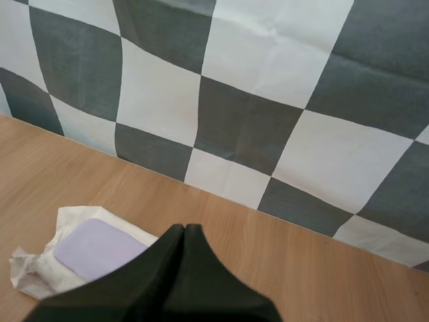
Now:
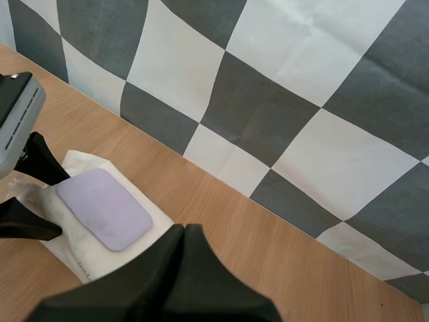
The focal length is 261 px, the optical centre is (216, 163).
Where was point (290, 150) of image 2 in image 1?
[285, 155]
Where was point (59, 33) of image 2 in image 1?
[47, 91]
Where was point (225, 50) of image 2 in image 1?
[201, 75]
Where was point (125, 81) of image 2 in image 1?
[115, 122]
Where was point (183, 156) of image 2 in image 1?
[184, 182]
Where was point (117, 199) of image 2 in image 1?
[125, 238]
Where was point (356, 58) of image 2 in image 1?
[325, 56]
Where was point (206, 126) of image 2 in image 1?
[200, 149]
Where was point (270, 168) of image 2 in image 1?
[271, 177]
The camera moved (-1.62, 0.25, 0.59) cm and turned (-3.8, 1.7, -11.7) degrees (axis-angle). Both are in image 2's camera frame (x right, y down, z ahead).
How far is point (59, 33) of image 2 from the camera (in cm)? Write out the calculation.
Same point in image 1: (47, 91)
Lens distortion: small
Corrected for the turn = (47, 91) rotated by (3.8, -1.7, 11.7) degrees = (52, 35)
Parallax in x = 52 - 59 = -7 px, too small to triangulate
Depth by eye ≈ 48.4 cm
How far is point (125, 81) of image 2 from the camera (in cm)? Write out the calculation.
Same point in image 1: (115, 122)
Lens distortion: small
Corrected for the turn = (115, 122) rotated by (3.8, -1.7, 11.7) degrees = (117, 82)
Parallax in x = 117 - 125 = -8 px, too small to triangulate
Depth by eye ≈ 48.1 cm
